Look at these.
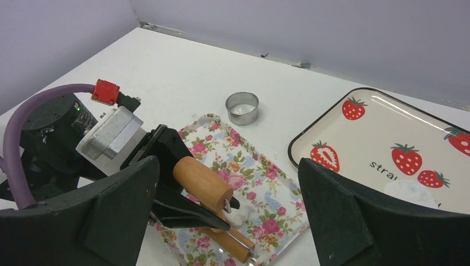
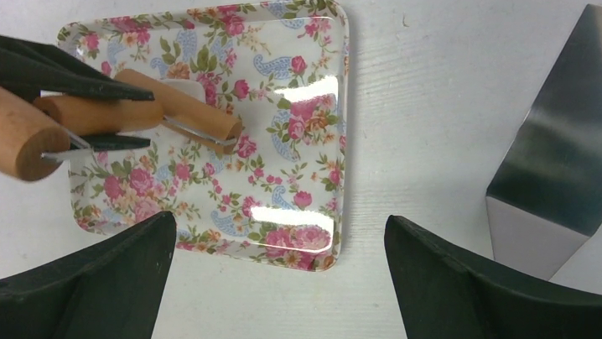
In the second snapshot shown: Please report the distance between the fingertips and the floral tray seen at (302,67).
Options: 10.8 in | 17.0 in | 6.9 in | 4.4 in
6.9 in
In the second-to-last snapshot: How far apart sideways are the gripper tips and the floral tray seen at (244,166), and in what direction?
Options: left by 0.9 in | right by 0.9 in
right by 0.9 in
